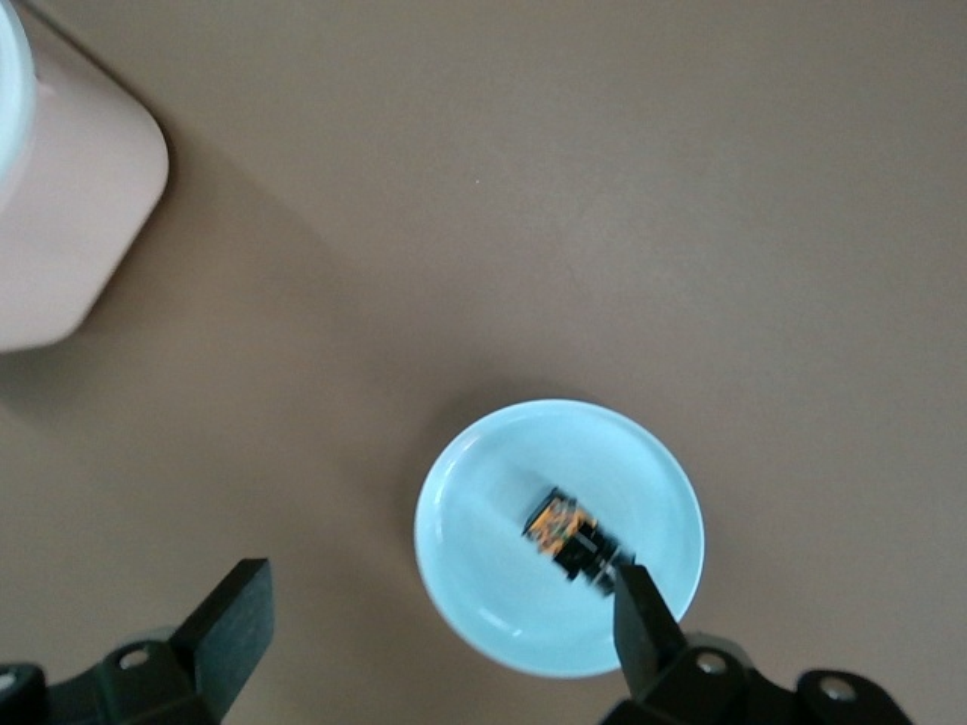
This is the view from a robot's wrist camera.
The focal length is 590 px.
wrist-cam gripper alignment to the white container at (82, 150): 8.0 in to the left / 6.2 in up
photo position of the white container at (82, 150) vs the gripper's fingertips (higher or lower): higher
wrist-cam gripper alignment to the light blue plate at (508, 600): 1.1 in to the right / 5.0 in down
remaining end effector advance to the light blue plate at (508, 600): 8.6 in
